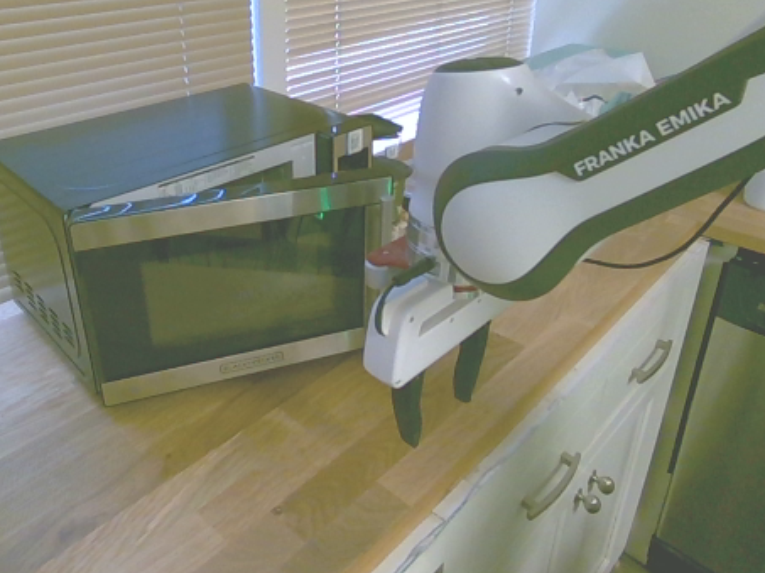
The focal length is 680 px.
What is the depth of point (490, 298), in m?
0.62
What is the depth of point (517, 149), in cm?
41.3
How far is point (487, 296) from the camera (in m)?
0.61
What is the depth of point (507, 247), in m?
0.40
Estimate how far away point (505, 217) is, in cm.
39.8
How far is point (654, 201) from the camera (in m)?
0.36
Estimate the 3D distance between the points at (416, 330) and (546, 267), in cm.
16.7
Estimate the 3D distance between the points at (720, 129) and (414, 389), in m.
0.34
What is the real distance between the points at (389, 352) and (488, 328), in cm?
16.3
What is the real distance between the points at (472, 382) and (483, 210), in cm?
31.8
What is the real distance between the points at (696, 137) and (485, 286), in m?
0.15
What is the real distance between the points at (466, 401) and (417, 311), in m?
0.20
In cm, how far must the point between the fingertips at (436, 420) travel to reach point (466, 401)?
4.1
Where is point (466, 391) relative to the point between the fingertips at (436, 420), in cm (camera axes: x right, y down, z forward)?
3.3, -2.3, 1.7
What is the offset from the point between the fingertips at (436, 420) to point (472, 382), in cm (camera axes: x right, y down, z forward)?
3.6, -3.3, 0.9
